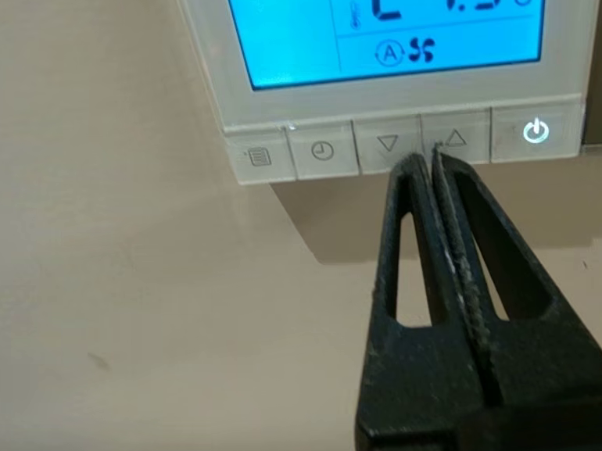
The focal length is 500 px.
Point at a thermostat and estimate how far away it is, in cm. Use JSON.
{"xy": [390, 26], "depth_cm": 10.9}
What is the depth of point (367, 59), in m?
0.114
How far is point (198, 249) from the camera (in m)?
0.174
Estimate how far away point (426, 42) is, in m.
0.111
